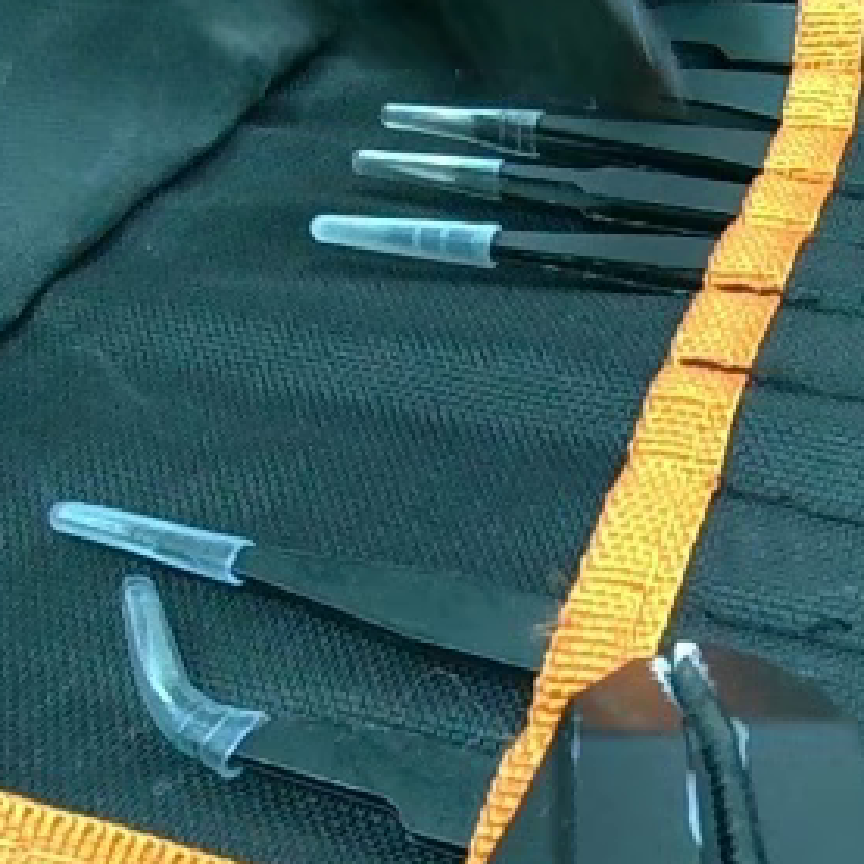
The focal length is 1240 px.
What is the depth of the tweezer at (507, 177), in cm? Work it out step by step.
Real span ≈ 5.1 cm
Edges: (354, 156), (737, 211)
Apparent span = √((737 - 354)² + (211 - 156)²) = 387 px
Depth = focal length × real span / apparent span = 1240 × 5.1 / 387 = 16.3 cm
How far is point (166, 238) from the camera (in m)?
0.16
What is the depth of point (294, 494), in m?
0.13
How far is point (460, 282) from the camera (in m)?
0.15
